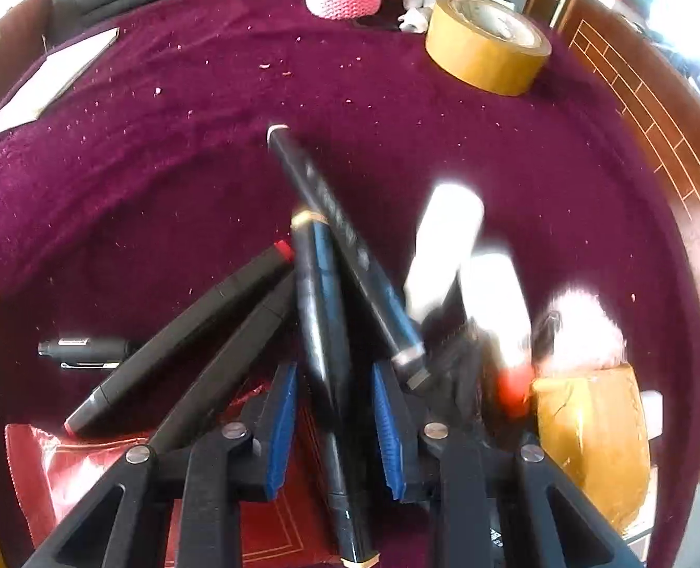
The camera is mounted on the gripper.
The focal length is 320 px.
- Can you tell how far the spot at pixel (105, 135) is from the camera?
- 17.1 cm.
- From the camera, how far is the spot at pixel (382, 96)?
- 19.3 cm.
- depth from camera for the spot at pixel (476, 114)
- 19.6 cm.
